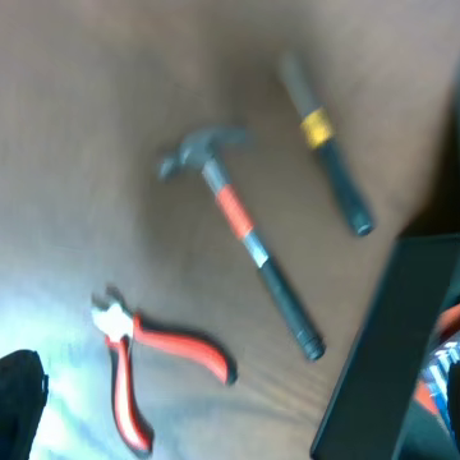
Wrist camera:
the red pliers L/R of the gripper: left
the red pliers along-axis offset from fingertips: 145 millimetres
